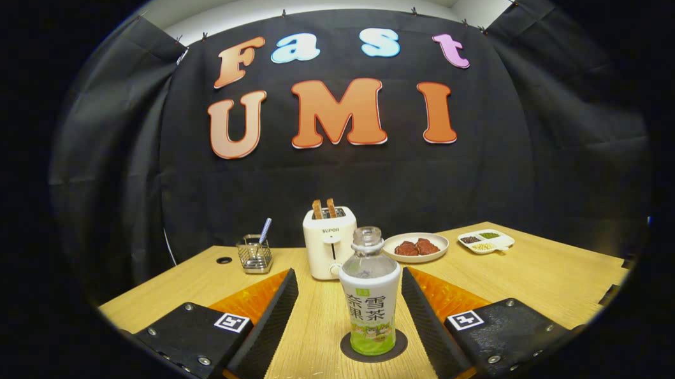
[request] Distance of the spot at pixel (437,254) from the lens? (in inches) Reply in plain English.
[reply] The range from the camera to the spot at pixel (437,254) is 18 inches.
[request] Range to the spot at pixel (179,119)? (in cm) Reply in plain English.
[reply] The spot at pixel (179,119) lies at roughly 73 centimeters from the camera.
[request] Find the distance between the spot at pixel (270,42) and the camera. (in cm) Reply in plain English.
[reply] The camera is separated from the spot at pixel (270,42) by 74 centimeters.
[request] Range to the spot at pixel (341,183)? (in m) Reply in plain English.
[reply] The z-distance from the camera to the spot at pixel (341,183) is 0.72 meters.
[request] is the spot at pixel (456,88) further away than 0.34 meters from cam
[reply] yes
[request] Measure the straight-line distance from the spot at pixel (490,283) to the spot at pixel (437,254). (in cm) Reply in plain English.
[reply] Straight-line distance, the spot at pixel (490,283) to the spot at pixel (437,254): 18 centimeters.
